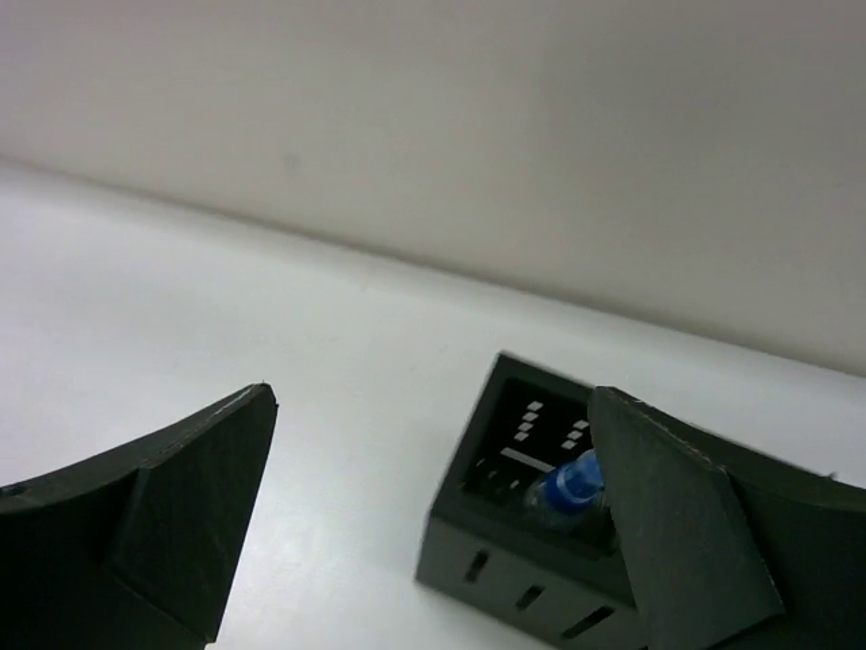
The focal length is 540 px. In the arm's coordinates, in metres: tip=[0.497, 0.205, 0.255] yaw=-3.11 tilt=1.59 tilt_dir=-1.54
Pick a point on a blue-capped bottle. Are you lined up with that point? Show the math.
Blue-capped bottle: at (563, 494)
Going straight down, the gripper lands at: (397, 620)
Gap right in the picture ≈ 0.075 m
Gap up in the picture ≈ 0.027 m
Picture right, in the arm's axes = (cos(yaw), sin(yaw)) = (cos(-3.11), sin(-3.11)) = (-1.000, -0.032)
Picture up, in the arm's axes = (-sin(yaw), cos(yaw)) = (0.032, -1.000)
Move = gap right × picture right + gap up × picture up = 0.075 × (-1.000, -0.032) + 0.027 × (0.032, -1.000) = (-0.074, -0.029) m
New position = tip + move = (0.497, 0.205) + (-0.074, -0.029) = (0.423, 0.176) m
Distance to move = √((-0.074)² + (-0.029)²) = 0.079 m
Lined up (within 0.02 m)? 0.079 ≥ 0.02, so no
